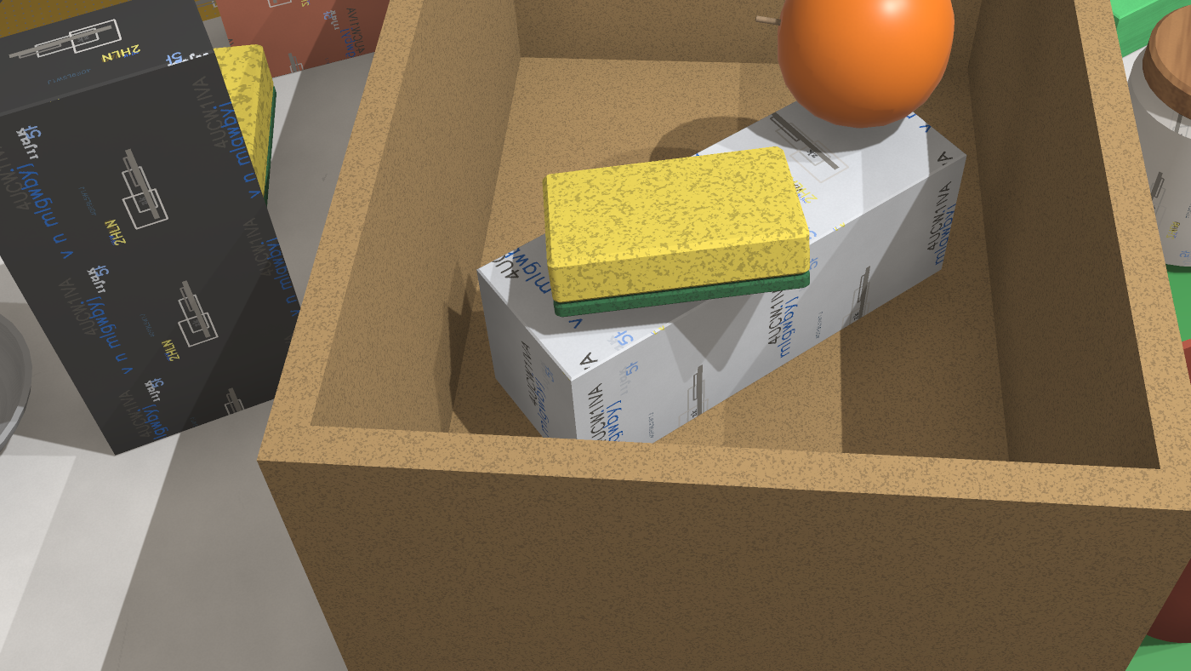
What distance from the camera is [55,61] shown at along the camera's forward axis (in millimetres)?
473

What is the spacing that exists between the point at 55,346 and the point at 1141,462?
0.394 metres

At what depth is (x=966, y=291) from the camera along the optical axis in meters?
0.631

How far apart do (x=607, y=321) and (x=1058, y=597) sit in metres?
0.200

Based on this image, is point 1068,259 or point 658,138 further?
point 658,138

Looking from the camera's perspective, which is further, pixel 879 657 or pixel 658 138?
pixel 658 138

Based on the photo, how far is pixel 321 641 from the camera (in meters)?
0.542

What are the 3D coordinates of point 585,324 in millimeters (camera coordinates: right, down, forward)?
(-4, -4, 534)

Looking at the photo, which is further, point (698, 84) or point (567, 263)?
point (698, 84)

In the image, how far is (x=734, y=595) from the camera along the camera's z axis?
0.426 metres

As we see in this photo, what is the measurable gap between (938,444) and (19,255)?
0.368m

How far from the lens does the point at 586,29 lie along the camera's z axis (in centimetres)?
72.7

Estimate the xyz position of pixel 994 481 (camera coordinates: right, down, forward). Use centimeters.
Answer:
(10.7, 3.9, 37.5)

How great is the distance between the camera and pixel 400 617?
460 millimetres

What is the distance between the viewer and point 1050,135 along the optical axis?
525mm

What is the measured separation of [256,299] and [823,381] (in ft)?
0.795

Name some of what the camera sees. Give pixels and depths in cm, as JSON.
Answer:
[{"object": "sponge", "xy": [674, 232], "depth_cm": 51.1}]

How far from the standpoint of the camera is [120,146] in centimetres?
48.5
